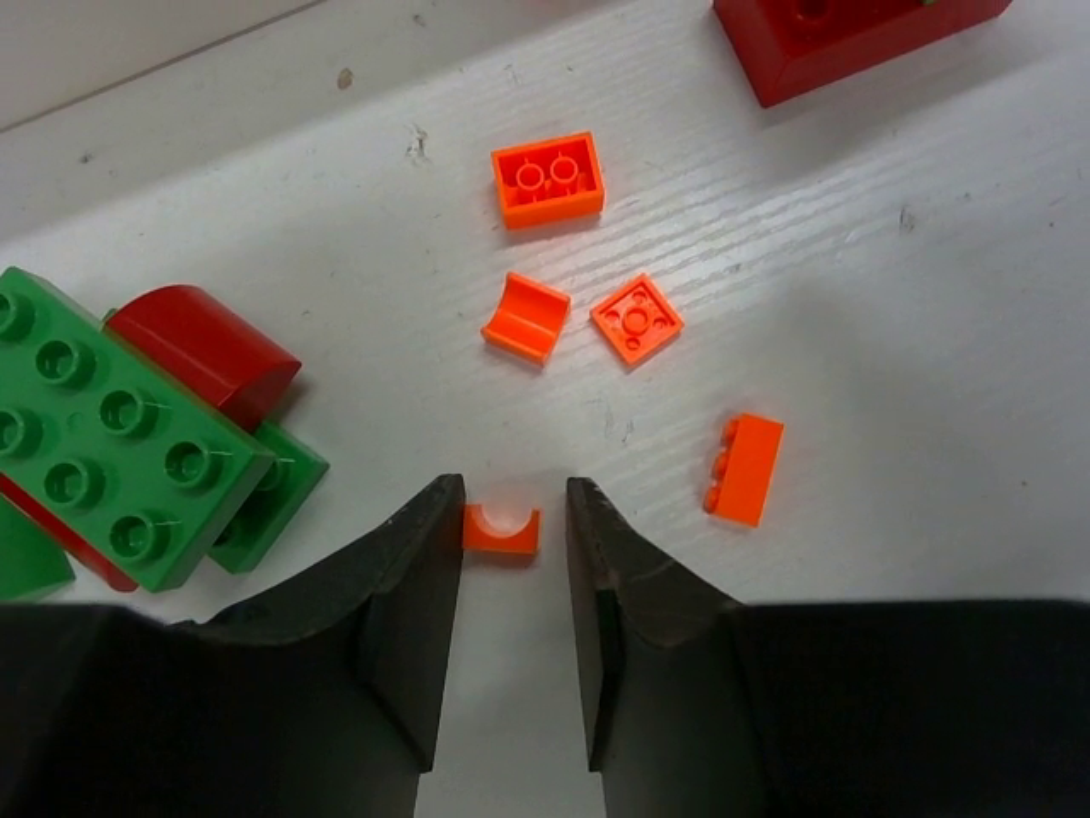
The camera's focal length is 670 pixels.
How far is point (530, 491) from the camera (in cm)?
15.5
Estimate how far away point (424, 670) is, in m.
0.097
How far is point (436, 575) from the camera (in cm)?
10.8
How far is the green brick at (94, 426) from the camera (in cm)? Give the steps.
Physical size ~ 3.0 cm
Edges: (39, 499), (144, 361)
Size in pixels = sqrt((144 - 39)**2 + (499 - 361)**2) = 173 px
Distance from the camera = focal length * physical size / size in pixels = 670 * 3.0 / 173 = 11.6 cm
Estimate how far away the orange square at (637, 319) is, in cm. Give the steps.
Physical size ~ 1.6 cm
Edges: (610, 341), (665, 298)
Size in pixels = sqrt((665 - 610)**2 + (341 - 298)**2) = 70 px
Distance from the camera = focal length * physical size / size in pixels = 670 * 1.6 / 70 = 15.3 cm
